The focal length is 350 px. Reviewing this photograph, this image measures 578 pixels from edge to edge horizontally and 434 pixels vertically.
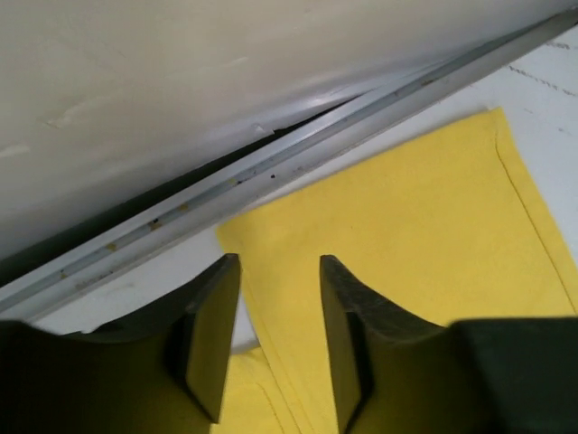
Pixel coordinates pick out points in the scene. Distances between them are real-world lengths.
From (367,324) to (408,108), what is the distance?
25.7 cm

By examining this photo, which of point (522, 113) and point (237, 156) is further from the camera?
point (237, 156)

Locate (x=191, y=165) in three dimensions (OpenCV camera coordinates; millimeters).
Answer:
(-84, -48, 294)

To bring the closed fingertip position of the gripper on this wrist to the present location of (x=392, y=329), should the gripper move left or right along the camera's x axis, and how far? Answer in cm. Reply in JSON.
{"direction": "right", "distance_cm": 2.6}

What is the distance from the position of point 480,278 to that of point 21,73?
0.899 ft

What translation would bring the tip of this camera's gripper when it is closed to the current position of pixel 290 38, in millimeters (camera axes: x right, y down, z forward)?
(5, -103, 16)

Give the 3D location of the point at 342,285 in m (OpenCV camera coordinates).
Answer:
(0.015, 0.019, 0.105)

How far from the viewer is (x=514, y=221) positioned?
0.820ft

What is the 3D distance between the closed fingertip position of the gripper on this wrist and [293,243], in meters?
0.103

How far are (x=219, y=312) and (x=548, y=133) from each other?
271mm

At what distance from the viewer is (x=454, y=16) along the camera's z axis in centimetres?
20.7

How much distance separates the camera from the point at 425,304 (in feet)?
0.810

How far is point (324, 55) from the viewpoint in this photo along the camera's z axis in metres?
0.196

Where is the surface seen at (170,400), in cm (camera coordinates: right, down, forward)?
(-2.4, 3.5, 7.0)

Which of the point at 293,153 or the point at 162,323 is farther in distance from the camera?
the point at 293,153

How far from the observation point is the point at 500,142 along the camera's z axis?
25.4cm

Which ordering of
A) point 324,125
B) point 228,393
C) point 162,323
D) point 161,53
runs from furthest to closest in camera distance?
point 324,125 → point 228,393 → point 161,53 → point 162,323

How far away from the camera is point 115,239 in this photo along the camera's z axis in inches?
12.06

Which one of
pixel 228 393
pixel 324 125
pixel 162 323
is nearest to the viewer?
pixel 162 323

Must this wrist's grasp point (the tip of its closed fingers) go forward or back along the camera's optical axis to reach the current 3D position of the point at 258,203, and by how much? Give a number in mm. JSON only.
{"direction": "forward", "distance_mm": 106}

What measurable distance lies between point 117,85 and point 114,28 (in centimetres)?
3.4

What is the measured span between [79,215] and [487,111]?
0.340m

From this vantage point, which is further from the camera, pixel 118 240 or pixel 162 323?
pixel 118 240

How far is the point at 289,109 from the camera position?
0.265 meters

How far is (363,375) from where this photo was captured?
6.6 centimetres

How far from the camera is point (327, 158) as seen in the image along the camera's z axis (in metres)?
0.265

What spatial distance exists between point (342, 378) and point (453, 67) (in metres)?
0.270
